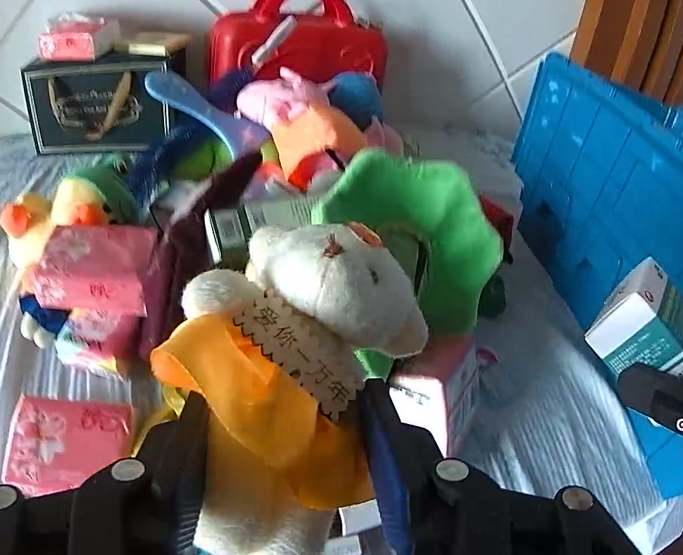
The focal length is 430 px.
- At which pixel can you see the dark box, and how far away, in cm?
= (97, 105), 59.1 centimetres
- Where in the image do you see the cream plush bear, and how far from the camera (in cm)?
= (336, 288), 11.2 centimetres
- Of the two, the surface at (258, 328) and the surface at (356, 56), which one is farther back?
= surface at (356, 56)
